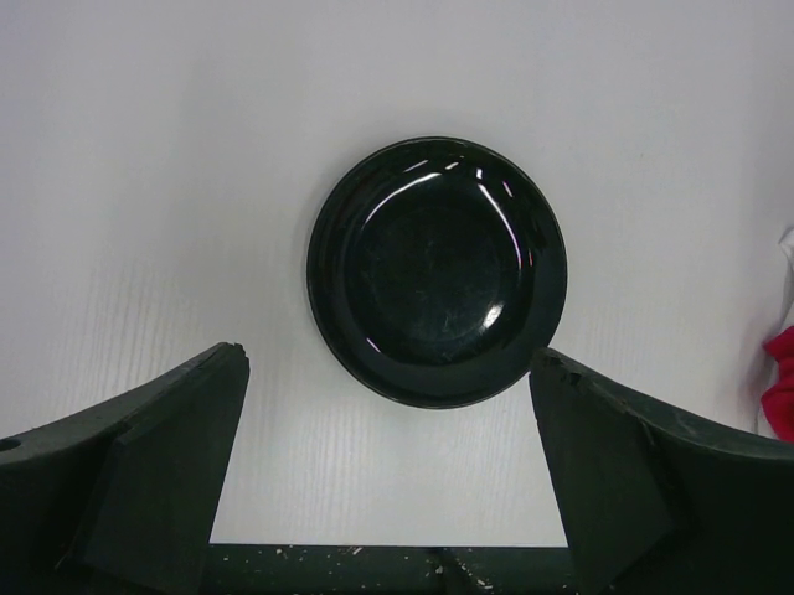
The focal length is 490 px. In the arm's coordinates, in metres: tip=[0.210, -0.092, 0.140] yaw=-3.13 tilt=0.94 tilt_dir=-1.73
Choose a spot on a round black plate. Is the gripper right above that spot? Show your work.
Round black plate: at (437, 273)
Spot straight below the gripper: (343, 344)
Error right in the picture ≈ 0.053 m
Error up in the picture ≈ 0.038 m
Picture right, in the arm's axes = (cos(yaw), sin(yaw)) = (cos(-3.13), sin(-3.13)) = (-1.000, -0.012)
Picture up, in the arm's axes = (-sin(yaw), cos(yaw)) = (0.012, -1.000)
Move = error right · picture right + error up · picture up = 0.053 · (-1.000, -0.012) + 0.038 · (0.012, -1.000) = (-0.053, -0.039) m
Target = tip + move = (0.210, -0.092) + (-0.053, -0.039) = (0.157, -0.131) m
Distance to move = √((-0.053)² + (-0.039)²) = 0.066 m
Lined up (within 0.02 m)? 0.066 ≥ 0.02, so no
